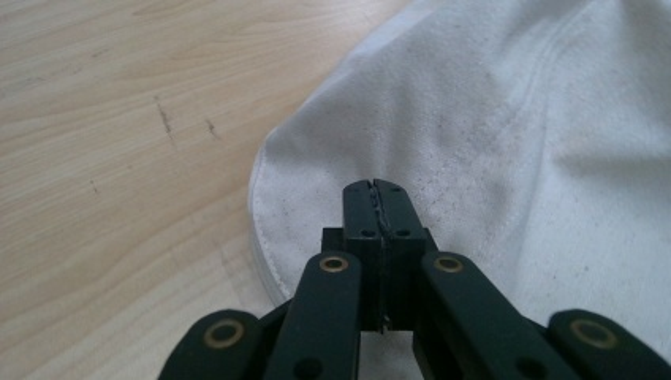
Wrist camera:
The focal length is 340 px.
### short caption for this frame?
Closed gripper over cloth on wood

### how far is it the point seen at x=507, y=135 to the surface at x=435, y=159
39 mm

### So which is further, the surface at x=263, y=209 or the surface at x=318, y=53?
The surface at x=318, y=53

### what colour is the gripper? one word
Black

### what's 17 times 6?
It's 102

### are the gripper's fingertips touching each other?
Yes, they're closed together

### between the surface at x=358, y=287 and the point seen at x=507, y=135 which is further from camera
The point seen at x=507, y=135

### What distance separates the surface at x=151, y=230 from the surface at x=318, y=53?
136 mm

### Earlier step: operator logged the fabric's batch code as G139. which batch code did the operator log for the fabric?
The operator logged batch code G139.

